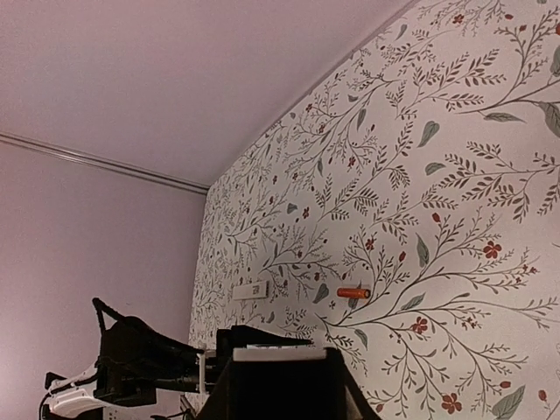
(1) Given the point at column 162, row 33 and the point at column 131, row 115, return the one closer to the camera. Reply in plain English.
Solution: Looking at the point at column 162, row 33 and the point at column 131, row 115, the camera sits closer to the point at column 162, row 33.
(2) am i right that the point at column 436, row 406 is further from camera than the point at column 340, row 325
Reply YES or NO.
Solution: NO
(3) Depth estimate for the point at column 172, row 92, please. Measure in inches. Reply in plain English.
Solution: Judging by eye, the point at column 172, row 92 is 23 in from the camera.
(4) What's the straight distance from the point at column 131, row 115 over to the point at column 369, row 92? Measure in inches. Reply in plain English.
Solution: Measured point to point, the point at column 131, row 115 and the point at column 369, row 92 are 23 in apart.
